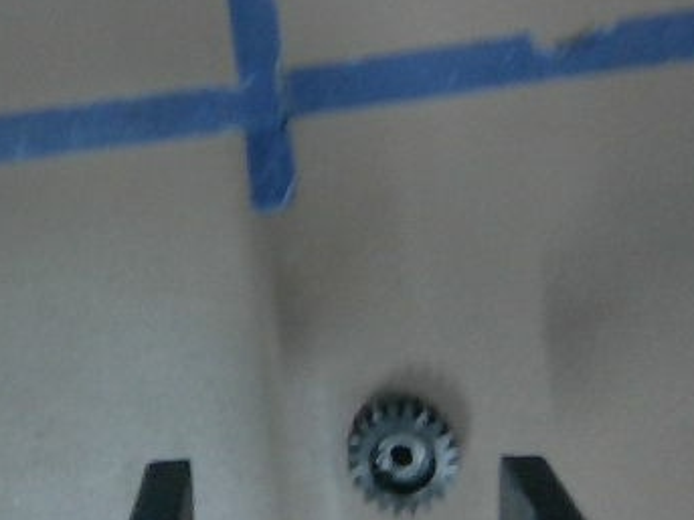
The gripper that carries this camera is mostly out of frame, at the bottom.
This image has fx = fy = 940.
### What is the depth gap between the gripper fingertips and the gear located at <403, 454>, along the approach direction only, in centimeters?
3.3 cm

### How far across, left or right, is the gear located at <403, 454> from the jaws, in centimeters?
Right: 1.4 cm

